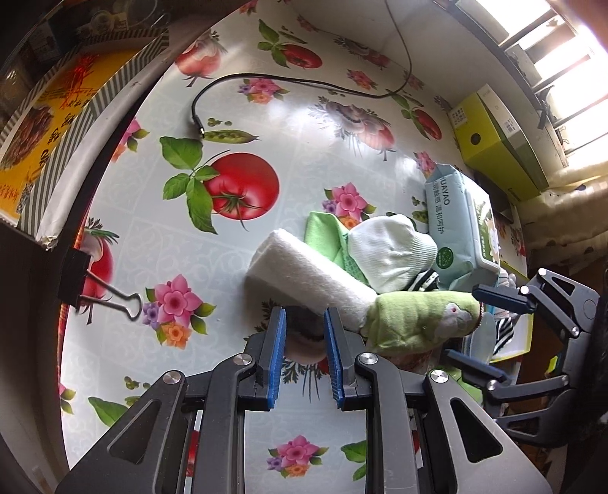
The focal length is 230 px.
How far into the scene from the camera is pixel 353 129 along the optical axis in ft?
0.835

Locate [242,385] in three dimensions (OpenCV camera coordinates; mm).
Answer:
(-21, 46, 71)

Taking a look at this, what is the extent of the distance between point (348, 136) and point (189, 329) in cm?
26.0

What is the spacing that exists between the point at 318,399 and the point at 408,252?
15.6cm

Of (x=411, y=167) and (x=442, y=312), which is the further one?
(x=411, y=167)

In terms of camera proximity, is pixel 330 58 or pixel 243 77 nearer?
pixel 243 77

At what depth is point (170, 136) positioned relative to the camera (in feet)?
0.590

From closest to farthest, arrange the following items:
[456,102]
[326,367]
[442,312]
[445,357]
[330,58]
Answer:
1. [445,357]
2. [442,312]
3. [326,367]
4. [330,58]
5. [456,102]

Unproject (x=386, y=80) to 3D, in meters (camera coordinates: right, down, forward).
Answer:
(0.153, -0.320, 0.319)

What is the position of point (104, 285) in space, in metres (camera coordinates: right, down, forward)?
(-0.165, 0.026, 0.142)

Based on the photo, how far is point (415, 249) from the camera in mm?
195

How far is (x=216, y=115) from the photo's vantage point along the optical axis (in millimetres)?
200

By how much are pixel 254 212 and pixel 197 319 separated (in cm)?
10.1

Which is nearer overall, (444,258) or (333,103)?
(444,258)

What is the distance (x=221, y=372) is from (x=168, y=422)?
0.029 meters

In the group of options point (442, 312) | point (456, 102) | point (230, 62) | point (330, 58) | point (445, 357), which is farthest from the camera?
point (456, 102)

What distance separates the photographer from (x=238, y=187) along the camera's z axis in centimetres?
19.5

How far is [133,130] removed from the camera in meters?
0.158

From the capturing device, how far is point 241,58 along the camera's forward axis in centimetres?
21.9

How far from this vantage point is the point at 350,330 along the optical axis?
184 mm

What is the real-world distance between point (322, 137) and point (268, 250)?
6.16 inches

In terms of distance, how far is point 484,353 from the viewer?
191 millimetres

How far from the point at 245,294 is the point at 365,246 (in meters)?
0.105
